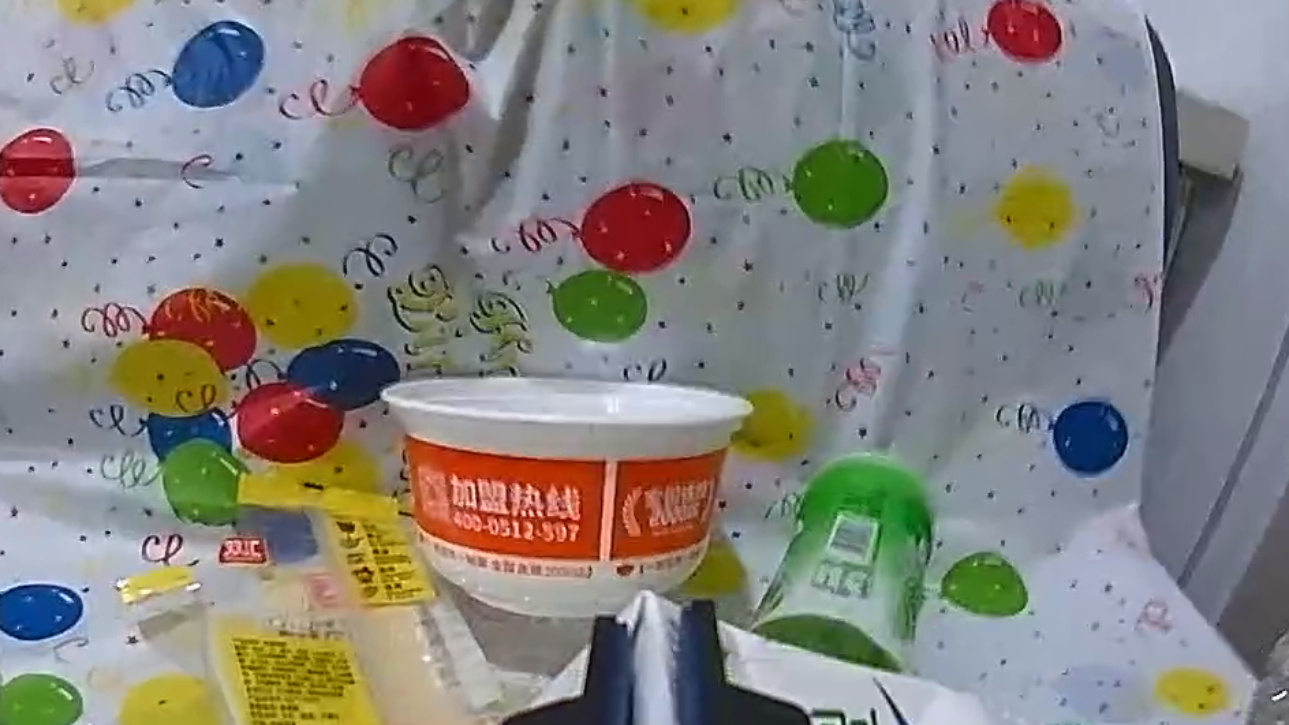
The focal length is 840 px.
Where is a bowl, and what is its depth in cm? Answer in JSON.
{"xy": [556, 499], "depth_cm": 27.7}
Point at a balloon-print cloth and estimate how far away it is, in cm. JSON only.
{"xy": [283, 142], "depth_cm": 30.5}
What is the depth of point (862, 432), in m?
0.42
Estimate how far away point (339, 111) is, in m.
0.30
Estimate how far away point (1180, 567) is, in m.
0.61
